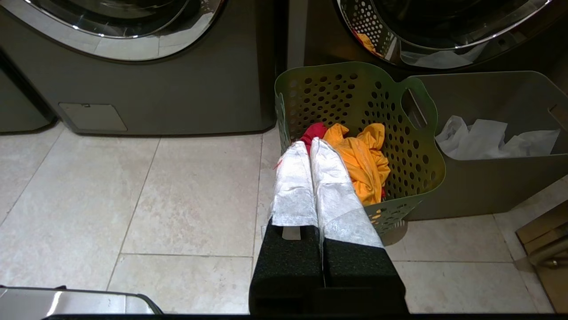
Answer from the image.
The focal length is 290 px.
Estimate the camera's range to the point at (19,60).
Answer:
71.4 cm from the camera.
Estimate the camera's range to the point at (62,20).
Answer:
62.8 cm from the camera.
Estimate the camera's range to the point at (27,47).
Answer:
68.4 cm from the camera.
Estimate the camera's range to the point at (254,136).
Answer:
96.7 cm from the camera.
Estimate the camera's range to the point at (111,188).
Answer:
83.5 cm from the camera.
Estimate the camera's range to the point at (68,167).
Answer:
87.6 cm from the camera.
